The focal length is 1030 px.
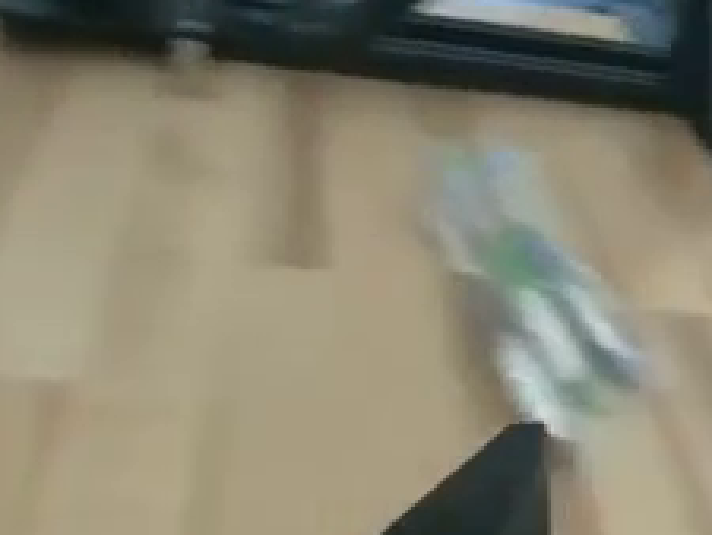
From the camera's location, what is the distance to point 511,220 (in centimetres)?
50.4

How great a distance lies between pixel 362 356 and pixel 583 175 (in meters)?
0.215

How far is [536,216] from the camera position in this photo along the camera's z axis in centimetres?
51.4

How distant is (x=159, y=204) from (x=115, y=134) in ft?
0.225

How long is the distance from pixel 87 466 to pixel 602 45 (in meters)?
0.458

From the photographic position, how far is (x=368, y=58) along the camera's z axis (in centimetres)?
63.2

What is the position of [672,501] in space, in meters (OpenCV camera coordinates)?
(0.113, 0.084, 0.353)

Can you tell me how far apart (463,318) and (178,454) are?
0.444ft

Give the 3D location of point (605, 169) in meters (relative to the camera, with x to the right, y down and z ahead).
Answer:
(0.143, -0.056, 0.573)

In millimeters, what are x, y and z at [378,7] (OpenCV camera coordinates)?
(16, -155, 623)

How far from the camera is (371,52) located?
2.068 feet

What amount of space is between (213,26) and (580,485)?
0.371m

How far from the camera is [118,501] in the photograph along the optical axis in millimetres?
337

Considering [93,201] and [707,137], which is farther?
[707,137]

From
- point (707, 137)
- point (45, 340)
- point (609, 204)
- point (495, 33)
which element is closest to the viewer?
point (45, 340)

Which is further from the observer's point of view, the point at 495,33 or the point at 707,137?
the point at 495,33

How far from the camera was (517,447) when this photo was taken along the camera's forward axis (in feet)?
0.314

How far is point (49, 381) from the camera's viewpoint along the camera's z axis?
1.251 feet

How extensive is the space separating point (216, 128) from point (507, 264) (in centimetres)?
17.8

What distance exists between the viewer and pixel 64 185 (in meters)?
0.493

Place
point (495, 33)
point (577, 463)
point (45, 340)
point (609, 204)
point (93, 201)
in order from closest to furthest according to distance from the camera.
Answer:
point (577, 463) < point (45, 340) < point (93, 201) < point (609, 204) < point (495, 33)

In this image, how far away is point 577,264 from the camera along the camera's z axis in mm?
478
